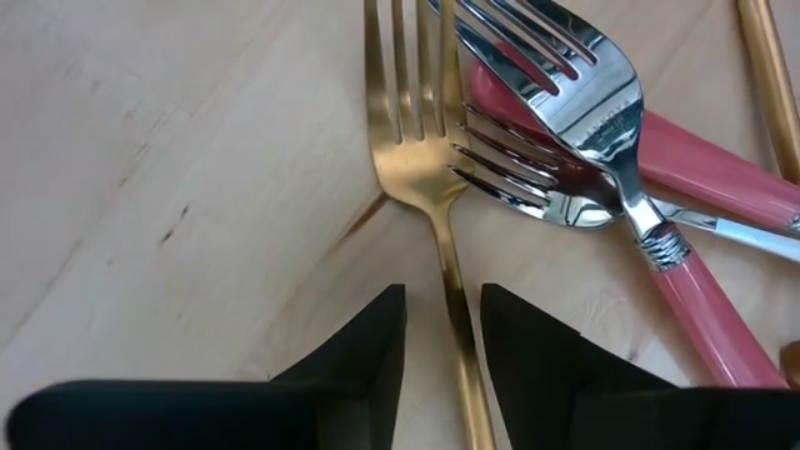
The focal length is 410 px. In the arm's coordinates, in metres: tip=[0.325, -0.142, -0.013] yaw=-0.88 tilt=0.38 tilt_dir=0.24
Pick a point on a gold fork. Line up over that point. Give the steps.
Gold fork: at (443, 235)
Going straight down, the gripper lands at: (441, 299)
Error right in the image ≈ -0.001 m
Error up in the image ≈ 0.018 m
Image right, in the arm's axes = (cos(yaw), sin(yaw)) = (cos(-0.88), sin(-0.88)) = (0.637, -0.771)
Image up, in the arm's axes = (-sin(yaw), cos(yaw)) = (0.771, 0.637)
Move = error right × image right + error up × image up = -0.001 × (0.637, -0.771) + 0.018 × (0.771, 0.637) = (0.013, 0.012) m
Goal = tip + move = (0.325, -0.142) + (0.013, 0.012) = (0.338, -0.130) m
Distance to move = √(0.013² + 0.012²) = 0.018 m
Lined up already (within 0.02 m)? 0.018 < 0.02, so yes
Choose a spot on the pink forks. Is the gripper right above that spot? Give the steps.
Pink forks: at (634, 190)
Going straight down, the gripper lands at: (441, 299)
Error right in the image ≈ 0.043 m
Error up in the image ≈ 0.029 m
Image right, in the arm's axes = (cos(yaw), sin(yaw)) = (cos(-0.88), sin(-0.88)) = (0.637, -0.771)
Image up, in the arm's axes = (-sin(yaw), cos(yaw)) = (0.771, 0.637)
Move = error right × image right + error up × image up = 0.043 × (0.637, -0.771) + 0.029 × (0.771, 0.637) = (0.050, -0.015) m
Goal = tip + move = (0.325, -0.142) + (0.050, -0.015) = (0.375, -0.157) m
Distance to move = √(0.050² + (-0.015)²) = 0.052 m
Lined up (within 0.02 m)? 0.052 ≥ 0.02, so no
